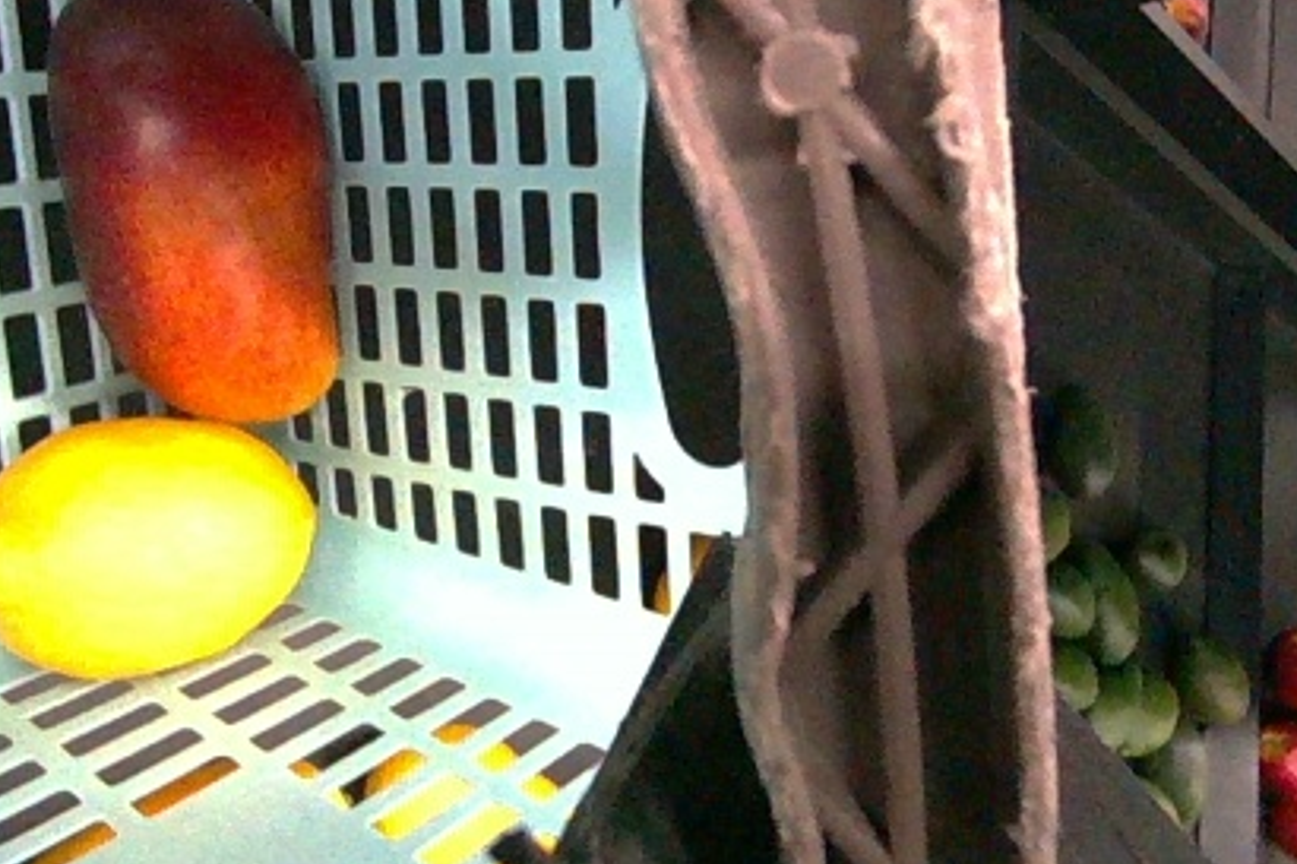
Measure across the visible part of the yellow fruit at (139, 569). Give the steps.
Physical size: about 5.9 cm
Edge pixels: (139, 419), (139, 672)
Size in pixels = 672 - 419 = 253 px
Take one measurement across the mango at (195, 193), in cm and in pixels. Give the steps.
Physical size: about 6.0 cm
Edge pixels: (68, 217), (326, 169)
Size in pixels = sqrt((326 - 68)^2 + (217 - 169)^2) = 262 px
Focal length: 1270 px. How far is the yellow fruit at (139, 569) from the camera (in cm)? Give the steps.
Distance from the camera = focal length * physical size / size in pixels = 1270 * 5.9 / 253 = 29.6 cm
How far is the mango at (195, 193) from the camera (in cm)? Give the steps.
Distance from the camera = focal length * physical size / size in pixels = 1270 * 6.0 / 262 = 29.1 cm
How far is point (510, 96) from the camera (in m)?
0.293
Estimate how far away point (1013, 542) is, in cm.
6.6
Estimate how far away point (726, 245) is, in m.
0.066
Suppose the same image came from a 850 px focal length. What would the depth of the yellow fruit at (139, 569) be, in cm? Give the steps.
Distance from the camera = focal length * physical size / size in pixels = 850 * 5.9 / 253 = 19.8 cm
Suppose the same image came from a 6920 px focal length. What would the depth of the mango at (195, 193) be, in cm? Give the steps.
Distance from the camera = focal length * physical size / size in pixels = 6920 * 6.0 / 262 = 158.5 cm
